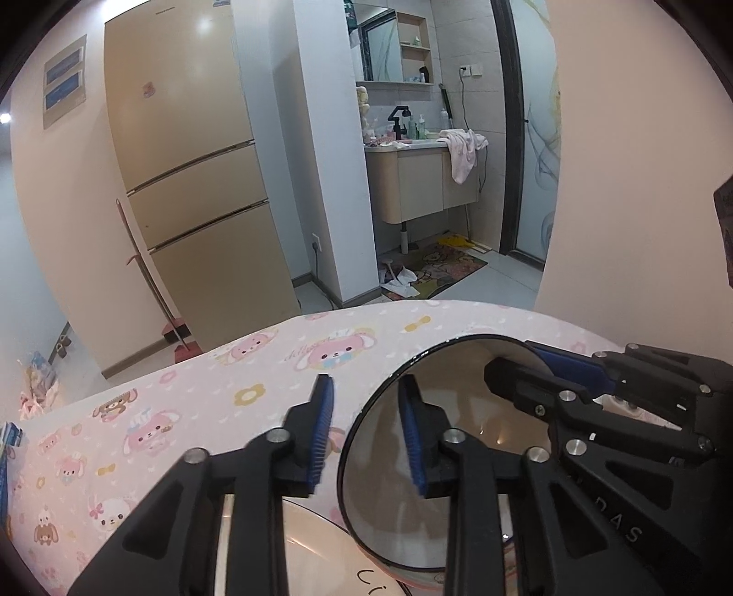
**For this image, is the camera closer to the table @ column 193, row 413 or not, when compared with the bowl @ column 382, row 489? (yes/no)**
no

**Who is nearer to the camera, the spot at column 465, row 110 or the spot at column 306, row 330?**
the spot at column 306, row 330

**If I'm looking through this camera, how far away is the spot at column 564, row 159? A rough figure will do. Say it as you would aloud.**
twenty-nine centimetres

**Could you estimate how far the spot at column 532, row 301 is from the camera? A rough figure will do. Say it as you would aloud.**
one hundred forty-two centimetres

**Which is nearest the camera out of the spot at column 447, row 177 and the spot at column 409, row 500?**
the spot at column 409, row 500

**What is the distance between the bowl @ column 382, row 489 and the table @ column 193, row 413, measured point to point? A rough figure will do. Say it as you would aloud.**
twenty-three centimetres

